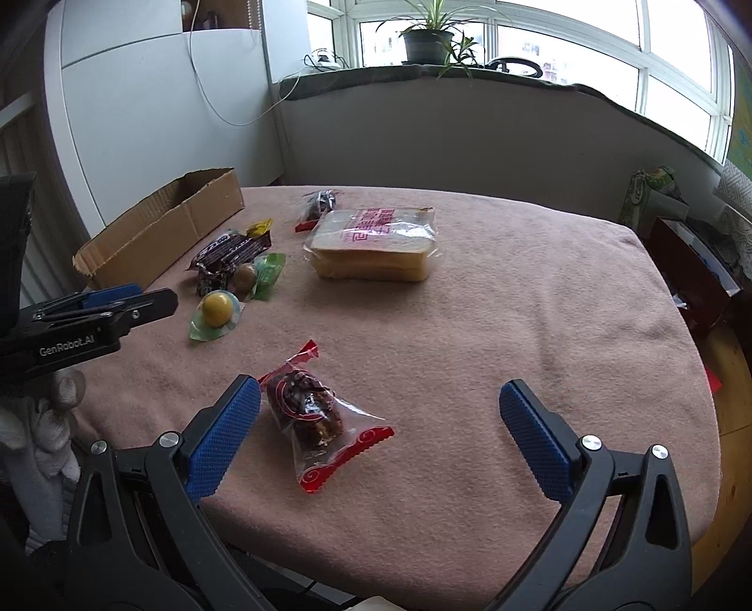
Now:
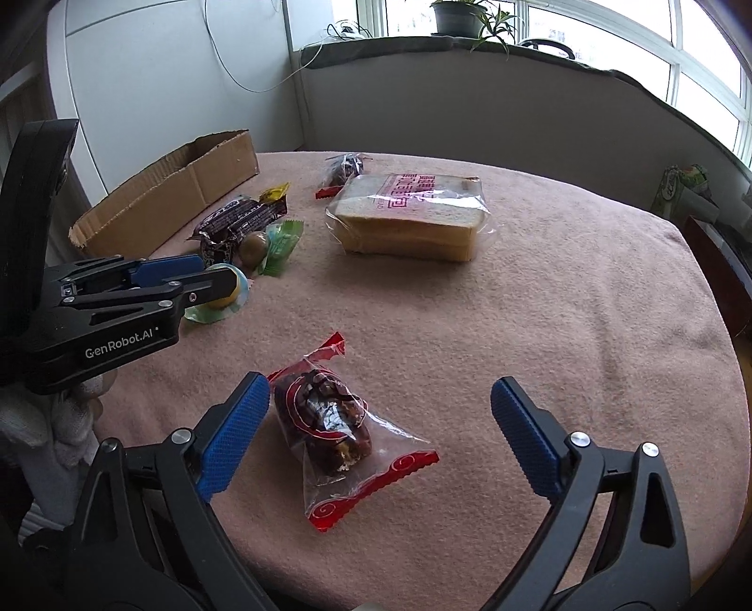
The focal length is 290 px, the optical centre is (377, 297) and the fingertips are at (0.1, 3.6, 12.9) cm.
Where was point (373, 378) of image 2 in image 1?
[344, 376]
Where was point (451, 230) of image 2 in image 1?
[406, 256]
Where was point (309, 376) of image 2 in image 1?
[291, 375]
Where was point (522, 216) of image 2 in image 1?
[475, 237]
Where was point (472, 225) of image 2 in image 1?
[423, 251]
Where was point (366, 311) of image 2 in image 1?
[338, 325]
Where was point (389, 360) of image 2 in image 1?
[356, 362]
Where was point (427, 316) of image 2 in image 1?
[387, 326]
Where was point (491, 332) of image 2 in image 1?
[439, 337]
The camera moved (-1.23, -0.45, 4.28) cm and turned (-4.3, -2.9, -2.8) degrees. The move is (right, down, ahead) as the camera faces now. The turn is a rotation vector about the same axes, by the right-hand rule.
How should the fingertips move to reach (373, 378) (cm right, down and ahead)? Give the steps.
Same point in image 1: (344, 376)
Lens distortion: small
With the camera's turn undone = (344, 376) rotated by (4.3, 2.9, 2.8) degrees = (356, 351)
Disparity in y = 351 - 378 = -27 px
Pixels from centre = 351 - 297 = 54 px
Depth = (focal length * move down - pixels from centre * move ahead) / disparity = (290 * (-0.45) - 54 * 4.28) / (-27) = (-130.5 - 231.12) / (-27) = -361.62 / (-27) = 13.4 cm
Right of the camera: about -0.2 cm
Down from the camera: about 3.9 cm
From the fingertips = (right, down, depth) - fingertips = (-0.2, 3.9, 13.4) - (0.1, 3.6, 12.9) = (-0.3, 0.3, 0.5) cm
Would the fingertips close on that exact spot? yes
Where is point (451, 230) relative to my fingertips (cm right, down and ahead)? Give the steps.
Same point in image 1: (406, 256)
Lens distortion: too large to triangulate
Depth: about 17.7 cm
Right of the camera: about 4.7 cm
Down from the camera: about -4.2 cm
From the fingertips = (right, down, depth) - fingertips = (4.7, -4.2, 17.7) - (0.1, 3.6, 12.9) = (4.6, -7.8, 4.8) cm
Would the fingertips close on that exact spot? no
